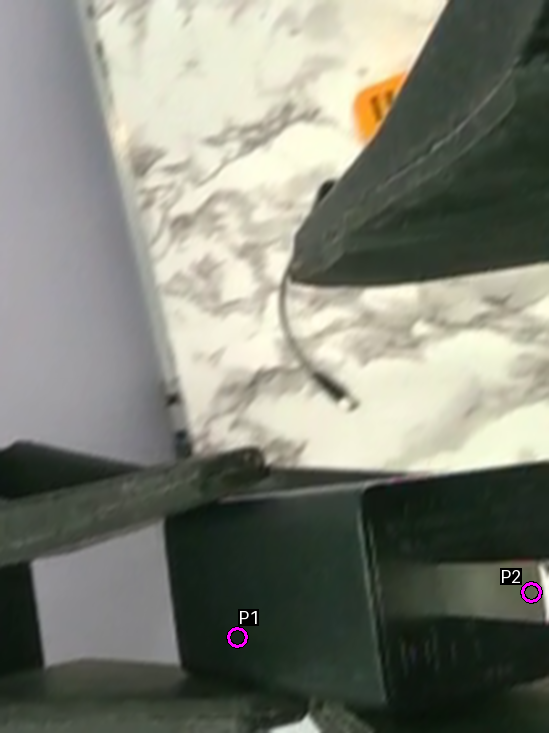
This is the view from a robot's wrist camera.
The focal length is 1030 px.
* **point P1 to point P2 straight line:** 44 mm
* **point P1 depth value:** 136 mm
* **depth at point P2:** 107 mm
